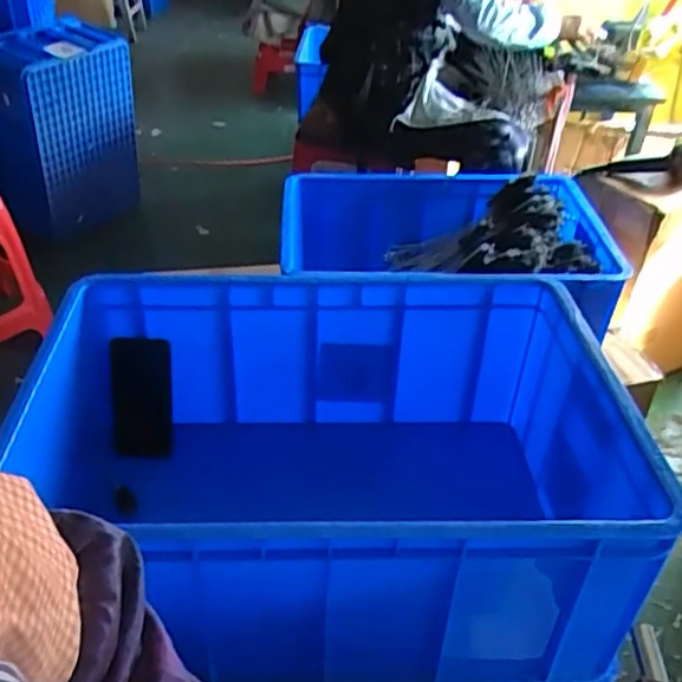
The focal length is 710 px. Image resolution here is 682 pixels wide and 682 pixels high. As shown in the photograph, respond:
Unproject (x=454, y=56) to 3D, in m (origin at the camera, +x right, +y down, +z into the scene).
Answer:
(0.300, -0.756, 1.925)

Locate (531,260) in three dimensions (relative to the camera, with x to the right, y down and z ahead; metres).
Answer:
(0.338, -0.143, 1.289)

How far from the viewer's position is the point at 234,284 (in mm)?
911

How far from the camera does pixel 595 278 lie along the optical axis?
1.28m

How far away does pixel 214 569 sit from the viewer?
1.961 feet

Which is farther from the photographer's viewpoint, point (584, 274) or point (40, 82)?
point (40, 82)

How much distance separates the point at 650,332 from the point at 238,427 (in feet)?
3.93

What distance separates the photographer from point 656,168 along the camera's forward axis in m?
1.63

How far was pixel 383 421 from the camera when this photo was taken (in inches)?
40.98

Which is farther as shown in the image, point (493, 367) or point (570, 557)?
point (493, 367)

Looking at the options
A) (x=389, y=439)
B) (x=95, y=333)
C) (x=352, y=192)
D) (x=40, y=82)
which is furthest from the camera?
(x=40, y=82)

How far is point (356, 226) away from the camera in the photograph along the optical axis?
5.575 ft

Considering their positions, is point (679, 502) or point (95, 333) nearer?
point (679, 502)

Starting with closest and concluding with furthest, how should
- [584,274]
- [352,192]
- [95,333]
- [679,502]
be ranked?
[679,502]
[95,333]
[584,274]
[352,192]

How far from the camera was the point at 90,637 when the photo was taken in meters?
0.35

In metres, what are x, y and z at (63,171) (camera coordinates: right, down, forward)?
(-0.998, -0.607, 2.527)

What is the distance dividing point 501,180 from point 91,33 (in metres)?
1.54

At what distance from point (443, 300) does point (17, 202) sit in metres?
2.18

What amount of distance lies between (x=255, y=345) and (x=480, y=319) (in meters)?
0.30

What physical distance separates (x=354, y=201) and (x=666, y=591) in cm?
105.4

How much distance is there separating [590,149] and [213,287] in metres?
1.51

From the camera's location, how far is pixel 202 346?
963 millimetres

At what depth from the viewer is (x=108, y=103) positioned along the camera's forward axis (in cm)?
256.3
